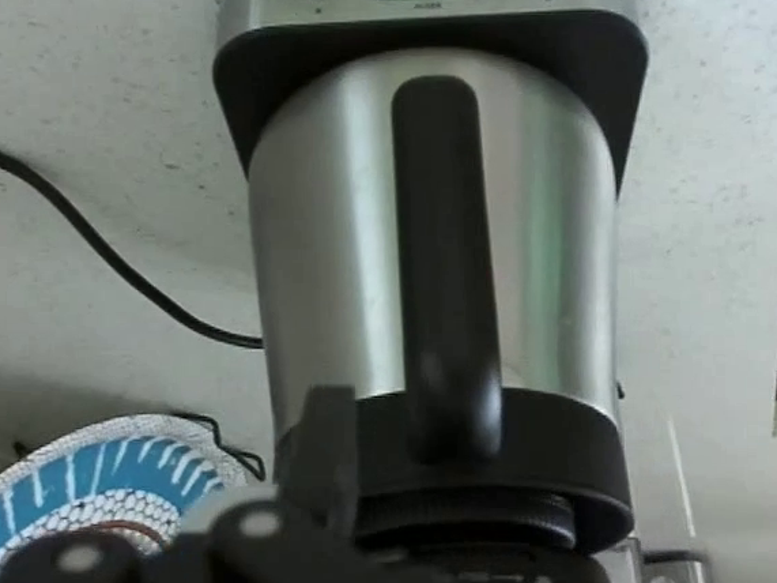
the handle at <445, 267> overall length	11.9 centimetres
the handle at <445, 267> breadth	2.7 centimetres
